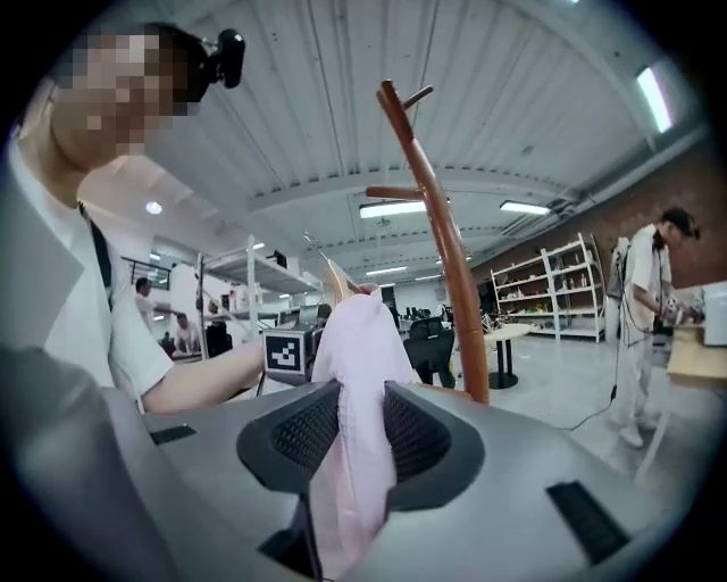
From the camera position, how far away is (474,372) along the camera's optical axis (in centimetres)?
18.2

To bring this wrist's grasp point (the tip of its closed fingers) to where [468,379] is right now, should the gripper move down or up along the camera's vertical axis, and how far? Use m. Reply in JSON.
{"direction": "down", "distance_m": 0.057}

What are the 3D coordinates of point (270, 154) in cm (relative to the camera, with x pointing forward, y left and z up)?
(128.9, 89.4, 134.9)

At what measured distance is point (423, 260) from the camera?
14.713 feet

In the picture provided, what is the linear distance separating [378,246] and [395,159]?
6.293 feet

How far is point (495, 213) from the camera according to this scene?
270.1cm

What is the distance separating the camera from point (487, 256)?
13.696 ft

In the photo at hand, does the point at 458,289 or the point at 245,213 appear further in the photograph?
the point at 245,213

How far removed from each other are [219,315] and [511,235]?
5431 mm

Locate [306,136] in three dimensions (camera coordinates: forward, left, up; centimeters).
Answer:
(121.2, 51.7, 142.1)

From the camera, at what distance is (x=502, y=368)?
1694mm

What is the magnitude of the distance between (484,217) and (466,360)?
3.911 m

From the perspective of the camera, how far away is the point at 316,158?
1.483 meters

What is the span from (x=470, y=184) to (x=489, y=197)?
32.23 inches

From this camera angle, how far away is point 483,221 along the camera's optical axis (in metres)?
3.028

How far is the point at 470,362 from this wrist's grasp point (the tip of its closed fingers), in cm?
16.6

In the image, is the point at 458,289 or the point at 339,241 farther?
the point at 339,241

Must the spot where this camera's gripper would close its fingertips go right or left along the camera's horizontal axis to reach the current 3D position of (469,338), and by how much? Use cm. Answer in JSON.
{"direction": "right", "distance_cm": 13.8}

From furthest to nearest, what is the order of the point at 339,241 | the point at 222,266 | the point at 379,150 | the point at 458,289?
the point at 339,241, the point at 379,150, the point at 222,266, the point at 458,289

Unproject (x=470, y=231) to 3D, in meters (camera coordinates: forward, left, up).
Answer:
(3.378, -2.415, 1.378)

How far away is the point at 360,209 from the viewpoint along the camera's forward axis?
1.955 m

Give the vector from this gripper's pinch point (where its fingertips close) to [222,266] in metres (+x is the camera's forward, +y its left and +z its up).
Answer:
(1.128, 1.204, 0.279)

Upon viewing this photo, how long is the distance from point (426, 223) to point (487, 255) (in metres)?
2.529

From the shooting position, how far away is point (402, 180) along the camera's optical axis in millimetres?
1745

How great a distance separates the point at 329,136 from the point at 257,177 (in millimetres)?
909

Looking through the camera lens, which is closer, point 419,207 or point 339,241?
point 419,207

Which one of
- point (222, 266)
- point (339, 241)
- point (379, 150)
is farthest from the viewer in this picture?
point (339, 241)
